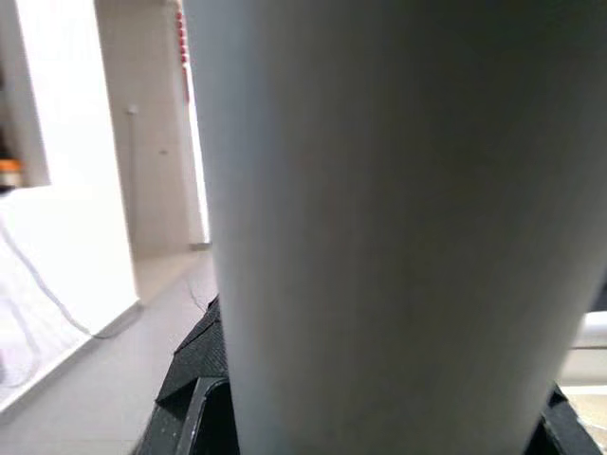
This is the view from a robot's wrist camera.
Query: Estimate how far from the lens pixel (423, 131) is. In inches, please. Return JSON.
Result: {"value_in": 1.5}
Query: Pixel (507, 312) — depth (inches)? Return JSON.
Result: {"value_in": 1.9}
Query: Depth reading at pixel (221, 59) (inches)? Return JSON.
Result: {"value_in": 1.6}
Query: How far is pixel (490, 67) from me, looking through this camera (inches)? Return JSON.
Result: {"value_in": 1.5}
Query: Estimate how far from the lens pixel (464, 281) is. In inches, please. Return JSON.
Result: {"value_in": 1.8}
